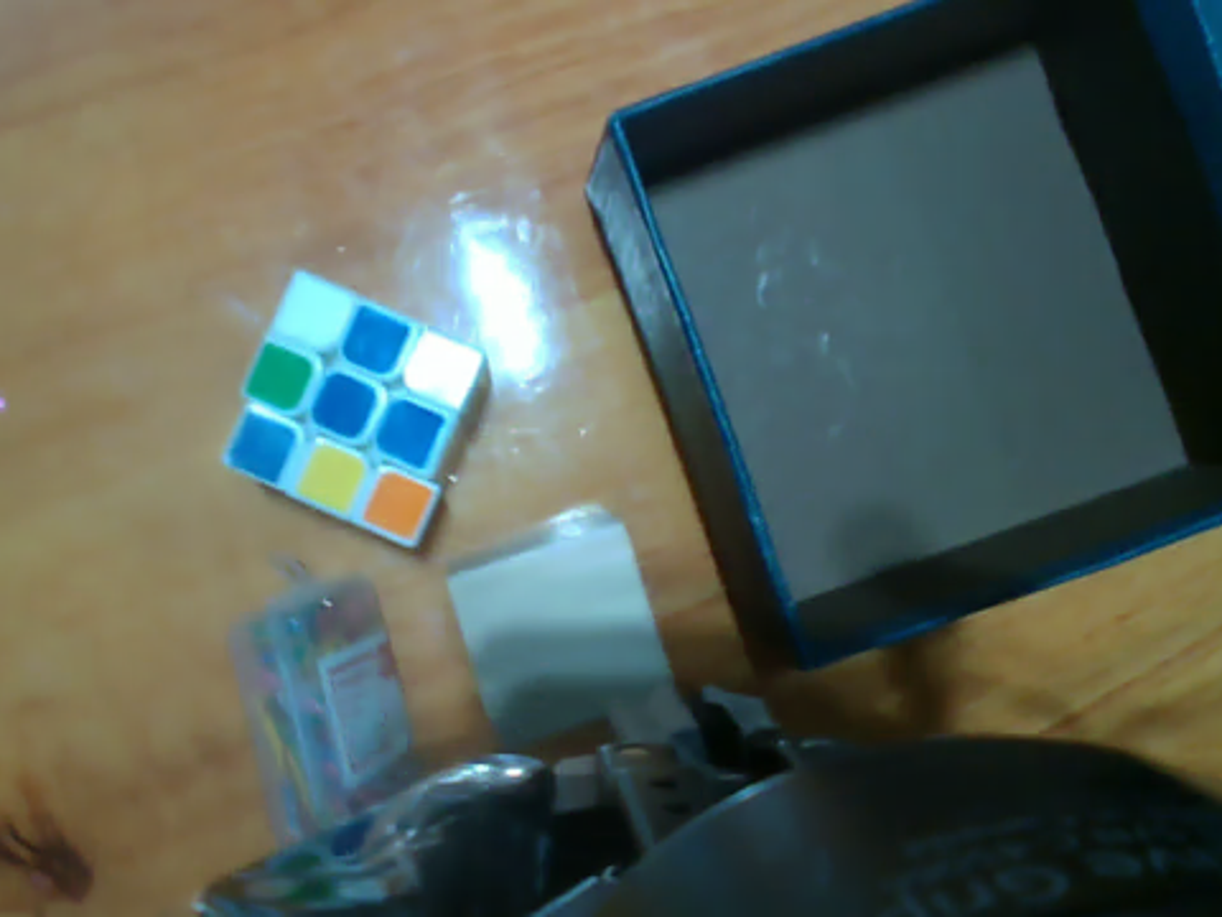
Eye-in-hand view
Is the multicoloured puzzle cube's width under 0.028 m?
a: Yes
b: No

b: No

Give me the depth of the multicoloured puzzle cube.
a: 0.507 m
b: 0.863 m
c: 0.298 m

c: 0.298 m

